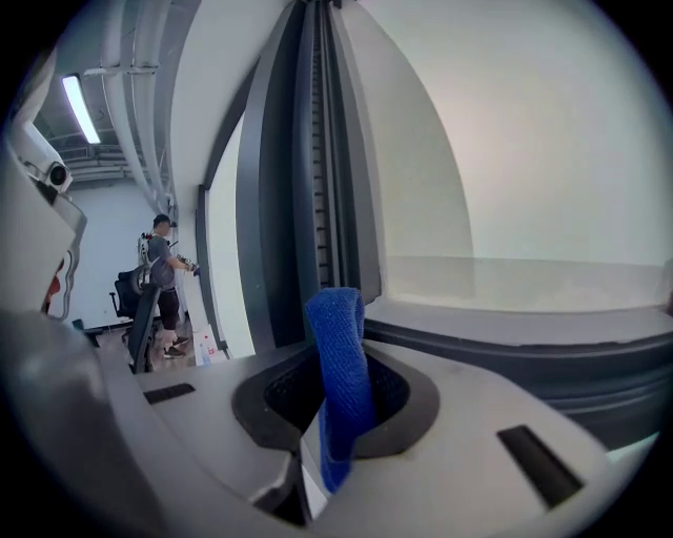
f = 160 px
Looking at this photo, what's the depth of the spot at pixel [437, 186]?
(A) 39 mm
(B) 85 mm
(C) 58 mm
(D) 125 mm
D
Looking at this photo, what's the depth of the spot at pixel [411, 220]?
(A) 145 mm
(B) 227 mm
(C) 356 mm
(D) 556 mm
A
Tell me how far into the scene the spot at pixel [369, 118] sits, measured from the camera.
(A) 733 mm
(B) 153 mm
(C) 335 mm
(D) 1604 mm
B
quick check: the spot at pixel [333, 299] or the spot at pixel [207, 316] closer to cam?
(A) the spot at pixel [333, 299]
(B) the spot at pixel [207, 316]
A
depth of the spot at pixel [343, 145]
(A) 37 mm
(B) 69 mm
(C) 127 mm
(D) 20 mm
C
